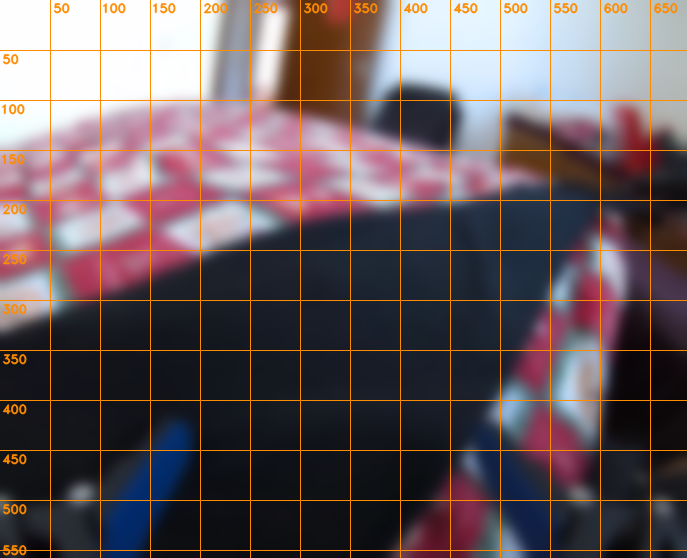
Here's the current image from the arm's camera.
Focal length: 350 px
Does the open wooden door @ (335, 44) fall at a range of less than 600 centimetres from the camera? yes
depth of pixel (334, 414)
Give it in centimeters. approximately 11.7 centimetres
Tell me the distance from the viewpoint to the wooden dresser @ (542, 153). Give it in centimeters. approximately 137.3 centimetres
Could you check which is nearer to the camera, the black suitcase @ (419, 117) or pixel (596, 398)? pixel (596, 398)
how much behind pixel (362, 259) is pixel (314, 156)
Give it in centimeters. approximately 33.5 centimetres
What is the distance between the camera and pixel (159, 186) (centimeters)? approximately 32.2 centimetres
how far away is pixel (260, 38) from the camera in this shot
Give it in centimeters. approximately 381.5 centimetres
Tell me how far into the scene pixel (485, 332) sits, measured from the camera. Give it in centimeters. approximately 18.1 centimetres
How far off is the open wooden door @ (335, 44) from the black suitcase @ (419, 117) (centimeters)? approximately 99.0 centimetres
